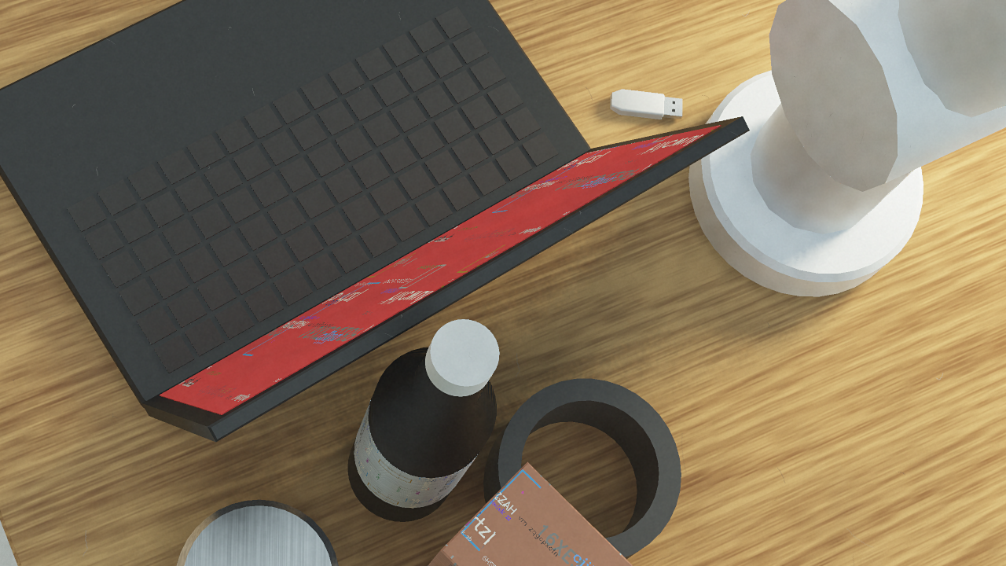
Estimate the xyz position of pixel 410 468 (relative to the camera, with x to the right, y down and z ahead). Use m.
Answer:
(-0.044, 0.089, 0.812)

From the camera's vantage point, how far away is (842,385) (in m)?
1.004

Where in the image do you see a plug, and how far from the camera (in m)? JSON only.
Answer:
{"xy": [645, 104], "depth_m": 1.032}

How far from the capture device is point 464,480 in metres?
0.945

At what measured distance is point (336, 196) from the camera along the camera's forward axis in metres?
0.972

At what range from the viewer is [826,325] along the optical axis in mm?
1015

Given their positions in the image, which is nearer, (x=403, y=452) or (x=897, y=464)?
(x=403, y=452)

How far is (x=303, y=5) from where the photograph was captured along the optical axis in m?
1.009

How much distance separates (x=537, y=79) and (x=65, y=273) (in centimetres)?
30.0

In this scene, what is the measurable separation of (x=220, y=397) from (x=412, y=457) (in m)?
0.095

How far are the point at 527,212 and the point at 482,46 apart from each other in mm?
174

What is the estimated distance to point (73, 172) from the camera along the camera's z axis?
37.42 inches

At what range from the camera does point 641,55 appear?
1.051m

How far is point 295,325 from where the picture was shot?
35.71 inches

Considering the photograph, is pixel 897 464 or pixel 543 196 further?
pixel 897 464

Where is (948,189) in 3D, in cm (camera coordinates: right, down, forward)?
(27.9, -5.9, 105.9)

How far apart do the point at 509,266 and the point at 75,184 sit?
11.51 inches

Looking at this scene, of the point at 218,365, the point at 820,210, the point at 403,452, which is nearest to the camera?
the point at 403,452
